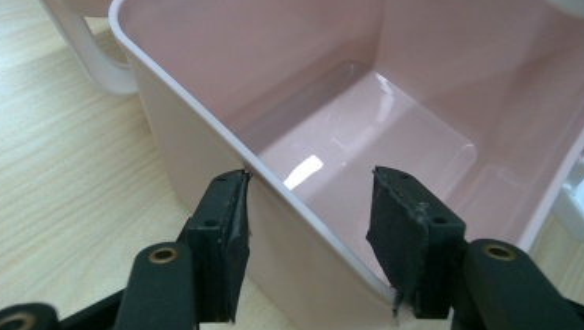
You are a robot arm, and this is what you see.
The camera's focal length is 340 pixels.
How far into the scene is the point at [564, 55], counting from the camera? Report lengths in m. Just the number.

0.203

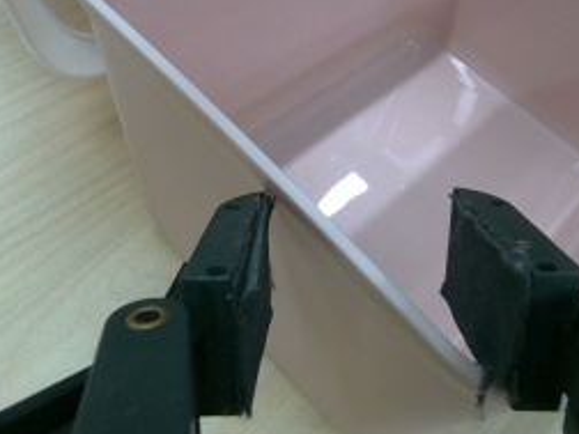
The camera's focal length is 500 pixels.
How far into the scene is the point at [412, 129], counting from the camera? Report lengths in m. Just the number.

0.262

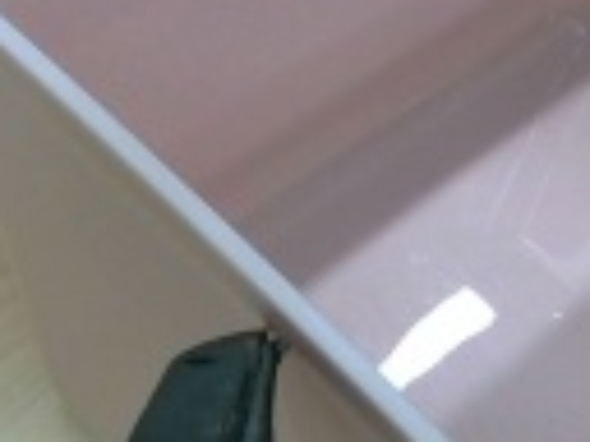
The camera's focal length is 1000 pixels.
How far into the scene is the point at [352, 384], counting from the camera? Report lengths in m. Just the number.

0.089

